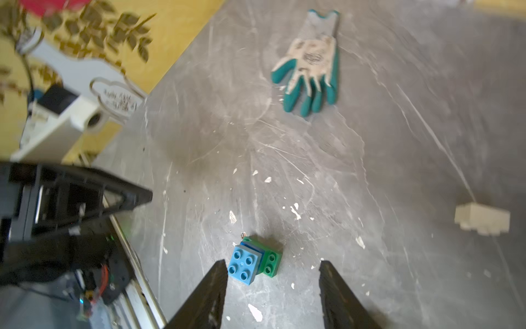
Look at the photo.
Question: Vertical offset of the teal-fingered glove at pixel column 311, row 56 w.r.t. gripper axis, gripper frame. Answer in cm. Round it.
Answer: 10 up

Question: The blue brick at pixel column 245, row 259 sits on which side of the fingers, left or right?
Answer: left

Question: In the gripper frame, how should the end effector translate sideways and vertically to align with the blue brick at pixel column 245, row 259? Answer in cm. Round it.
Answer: 3 left, then 11 down

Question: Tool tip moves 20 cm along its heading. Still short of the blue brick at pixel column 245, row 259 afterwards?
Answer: no

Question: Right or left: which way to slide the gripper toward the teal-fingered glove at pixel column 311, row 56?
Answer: right

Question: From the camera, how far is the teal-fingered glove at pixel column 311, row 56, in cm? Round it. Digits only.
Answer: 36

